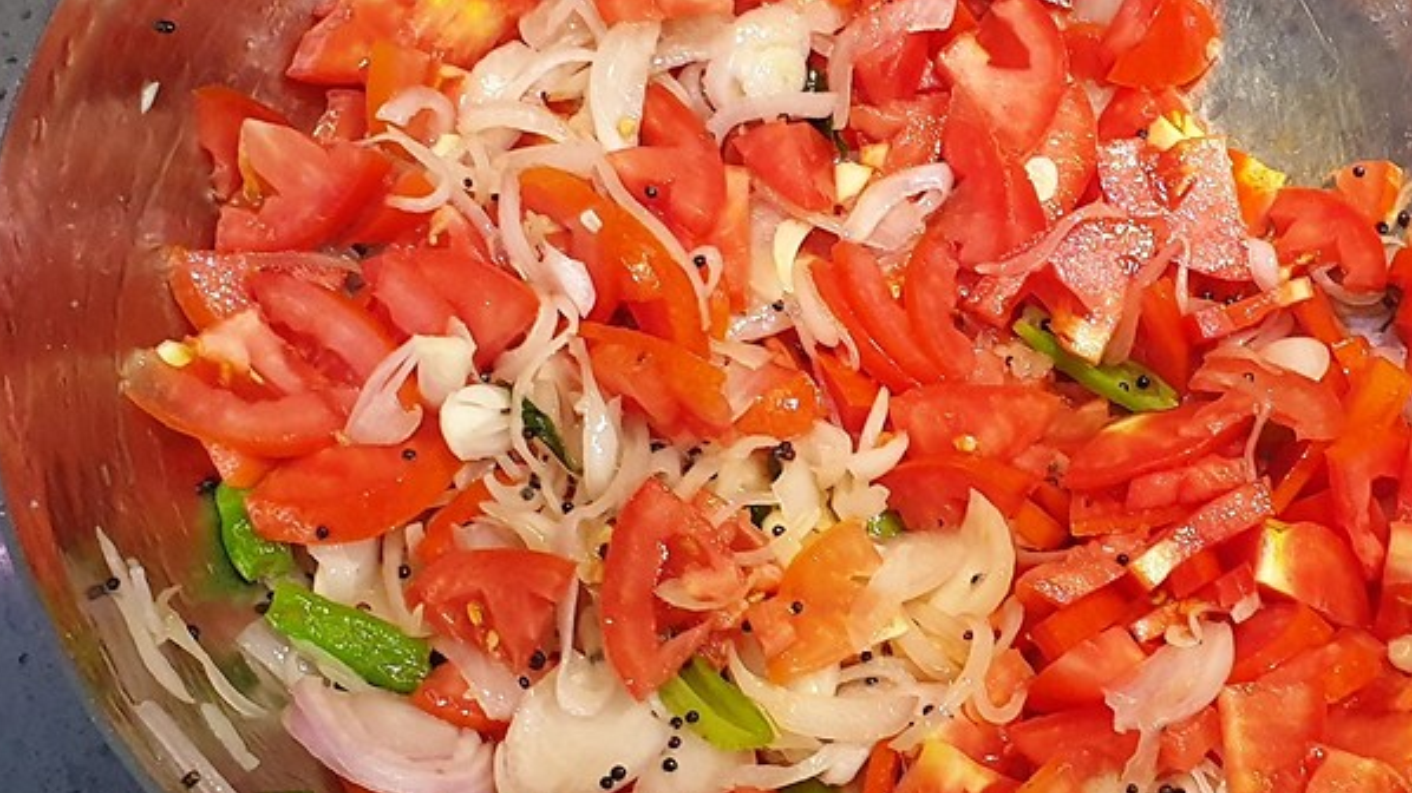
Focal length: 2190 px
1. From the camera, how far is the red tomato @ (227, 409) in cm? Roughly is fine. Leave out the unit.
35
2. From the camera, how far is the green chili @ (350, 638) in cm? Roughly is fine. Leave out the unit.
34
3. From the camera, how far is the white onion slice @ (390, 746) in cm? Roughly is fine. Leave out the unit.
34
